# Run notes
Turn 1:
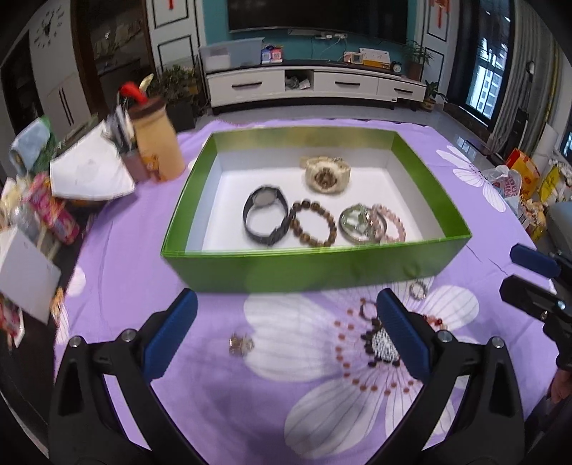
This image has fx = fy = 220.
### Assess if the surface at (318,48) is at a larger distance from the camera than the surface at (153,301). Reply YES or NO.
YES

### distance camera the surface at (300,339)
The surface at (300,339) is at a depth of 17.7 cm.

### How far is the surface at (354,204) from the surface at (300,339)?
Going straight from the surface at (354,204) to the surface at (300,339) covers 18.5 cm.

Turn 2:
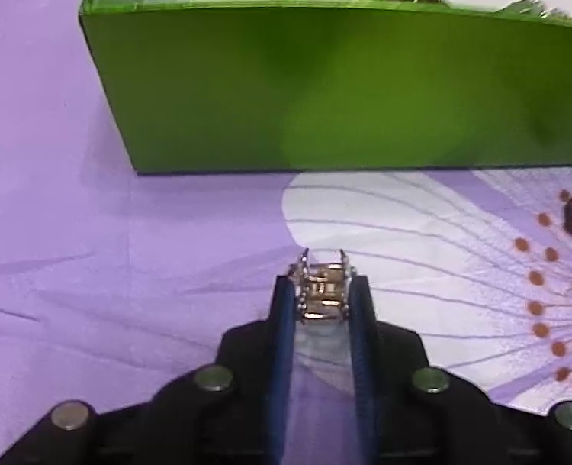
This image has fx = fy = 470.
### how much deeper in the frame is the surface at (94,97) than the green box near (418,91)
From the viewpoint, the surface at (94,97) is farther than the green box near (418,91) by approximately 5.3 cm.

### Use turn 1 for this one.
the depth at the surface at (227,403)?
The range from the camera to the surface at (227,403) is 13.7 cm.

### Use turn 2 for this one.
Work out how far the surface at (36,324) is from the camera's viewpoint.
The scene depth at the surface at (36,324) is 13.9 cm.

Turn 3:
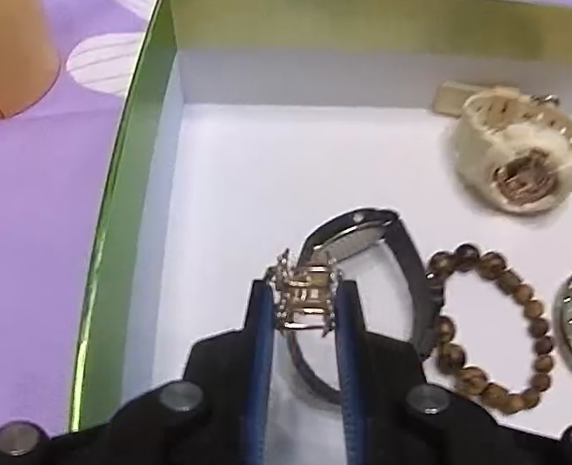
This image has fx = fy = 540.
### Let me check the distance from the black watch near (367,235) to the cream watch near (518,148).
From the black watch near (367,235) to the cream watch near (518,148) it is 7.3 cm.

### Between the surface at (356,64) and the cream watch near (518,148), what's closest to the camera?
The surface at (356,64) and the cream watch near (518,148) differ in depth, and the closer of them is the cream watch near (518,148).

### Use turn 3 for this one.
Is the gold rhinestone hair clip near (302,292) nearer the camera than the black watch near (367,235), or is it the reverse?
From the camera's viewpoint, the closer of the gold rhinestone hair clip near (302,292) and the black watch near (367,235) is the gold rhinestone hair clip.

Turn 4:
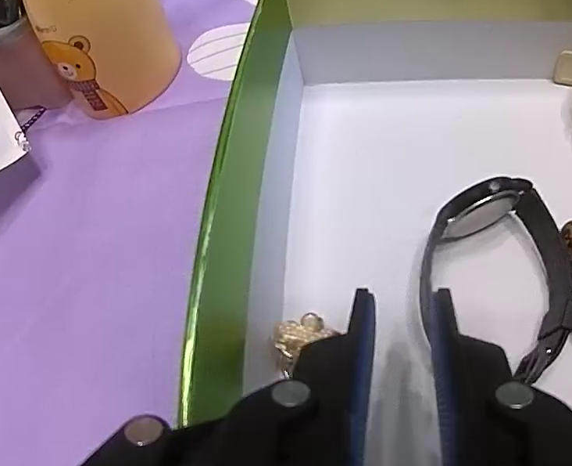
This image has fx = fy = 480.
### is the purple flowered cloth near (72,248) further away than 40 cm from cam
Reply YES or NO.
NO

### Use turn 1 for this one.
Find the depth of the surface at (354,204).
The z-distance from the camera to the surface at (354,204) is 28.3 cm.

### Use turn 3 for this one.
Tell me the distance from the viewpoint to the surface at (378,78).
Along the camera's viewing axis, the surface at (378,78) is 23.9 cm out.

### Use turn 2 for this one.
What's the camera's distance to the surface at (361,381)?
The surface at (361,381) lies at roughly 9.2 cm from the camera.

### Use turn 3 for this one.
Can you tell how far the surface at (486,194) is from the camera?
The estimated depth of the surface at (486,194) from the camera is 22.3 cm.

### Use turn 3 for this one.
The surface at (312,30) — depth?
The camera sees the surface at (312,30) at a depth of 21.5 cm.

